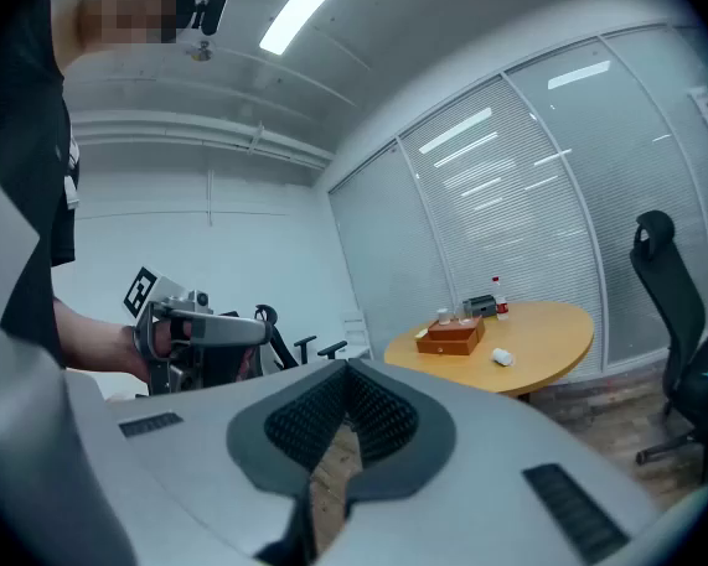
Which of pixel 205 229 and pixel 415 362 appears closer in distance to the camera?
pixel 415 362

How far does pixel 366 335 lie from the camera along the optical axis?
6.832 ft

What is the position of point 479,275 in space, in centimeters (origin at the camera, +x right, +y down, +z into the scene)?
(95.5, -4.5, 127.7)

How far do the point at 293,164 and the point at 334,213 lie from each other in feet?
3.373

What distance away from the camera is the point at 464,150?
113.7 cm

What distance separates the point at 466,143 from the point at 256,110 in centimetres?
244.7

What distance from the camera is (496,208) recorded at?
1092 millimetres

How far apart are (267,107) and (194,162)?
115.7cm

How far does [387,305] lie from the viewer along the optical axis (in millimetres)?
1903

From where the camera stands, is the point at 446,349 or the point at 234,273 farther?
the point at 234,273

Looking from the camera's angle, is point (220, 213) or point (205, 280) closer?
point (205, 280)

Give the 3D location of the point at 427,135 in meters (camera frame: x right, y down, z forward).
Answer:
(0.652, -1.285, 1.301)

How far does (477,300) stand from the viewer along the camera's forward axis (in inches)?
44.57

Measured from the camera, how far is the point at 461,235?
1.314 meters

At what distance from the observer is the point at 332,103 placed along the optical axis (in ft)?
6.153

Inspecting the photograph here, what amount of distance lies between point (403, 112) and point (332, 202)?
1.306m

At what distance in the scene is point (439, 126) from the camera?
1.209 m
